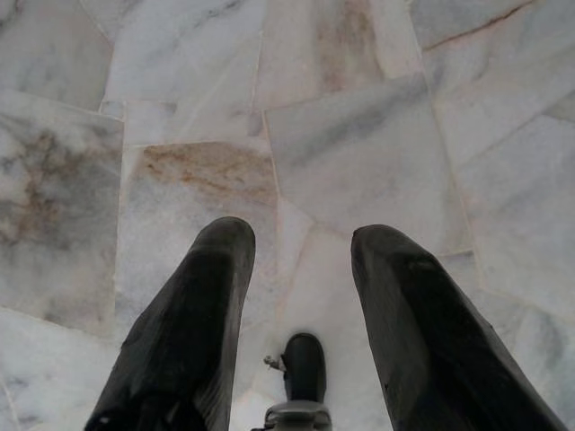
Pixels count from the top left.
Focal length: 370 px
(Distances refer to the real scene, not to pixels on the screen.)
<question>Based on this photo, what's the distance between the spot at pixel (362, 180) and the spot at pixel (54, 180)?</question>
<answer>Approximately 0.618 m.</answer>
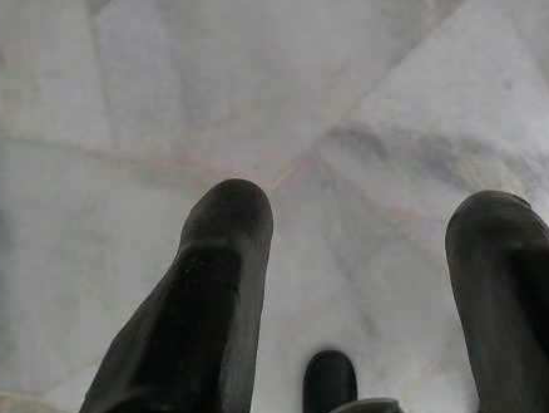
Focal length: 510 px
<question>Based on this photo, what's the distance between the spot at pixel (305, 280) and the spot at pixel (202, 148)?</question>
<answer>Approximately 0.220 m.</answer>
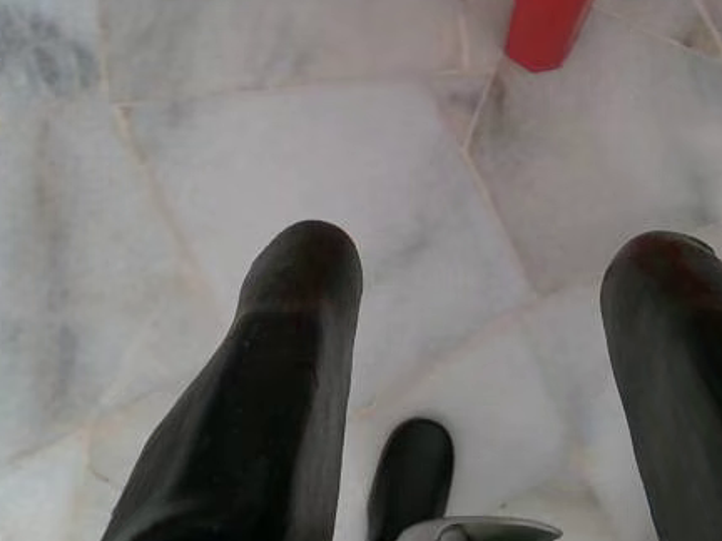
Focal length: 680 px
<question>Based on this photo, what's the distance between the spot at pixel (450, 463) and the spot at pixel (684, 309)?</question>
<answer>Approximately 0.582 m.</answer>
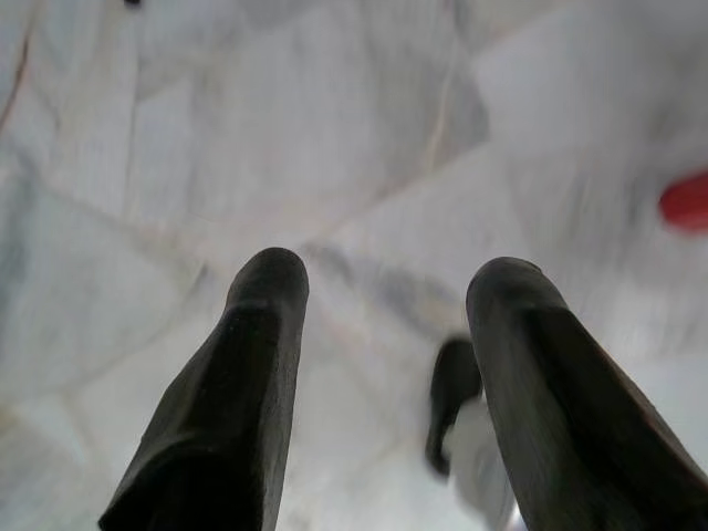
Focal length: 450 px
<question>Based on this photo, what's the distance between the spot at pixel (603, 272) and the spot at pixel (472, 133)?</question>
<answer>Approximately 0.277 m.</answer>
